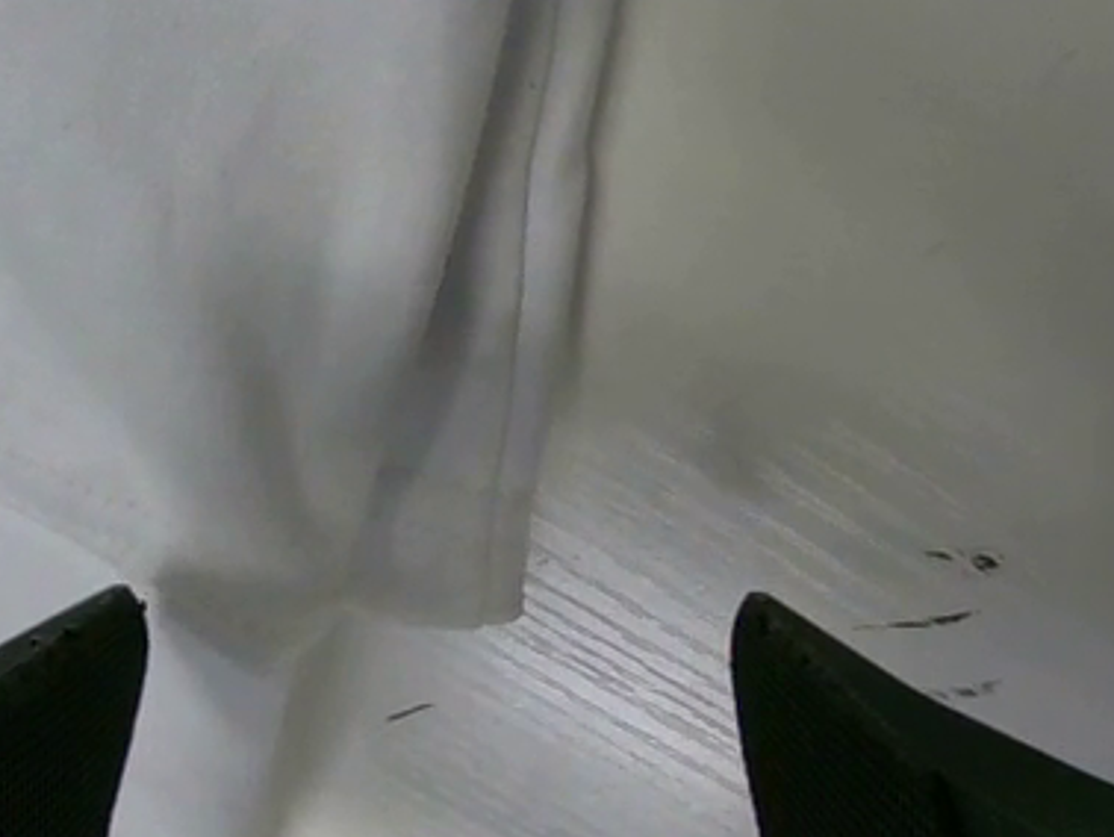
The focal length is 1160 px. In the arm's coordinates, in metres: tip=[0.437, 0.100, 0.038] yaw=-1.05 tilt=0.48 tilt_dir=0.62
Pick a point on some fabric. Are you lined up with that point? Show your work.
Fabric: at (51, 172)
Where the gripper would land: (450, 534)
Gap right in the image ≈ -0.050 m
Gap up in the image ≈ 0.053 m
Image right, in the arm's axes = (cos(yaw), sin(yaw)) = (cos(-1.05), sin(-1.05)) = (0.498, -0.867)
Image up, in the arm's axes = (-sin(yaw), cos(yaw)) = (0.867, 0.498)
Move = gap right × image right + gap up × image up = -0.050 × (0.498, -0.867) + 0.053 × (0.867, 0.498) = (0.021, 0.070) m
Target = tip + move = (0.437, 0.100) + (0.021, 0.070) = (0.458, 0.170) m
Length of the move = √(0.021² + 0.070²) = 0.073 m
Lined up (within 0.02 m)? 0.073 ≥ 0.02, so no
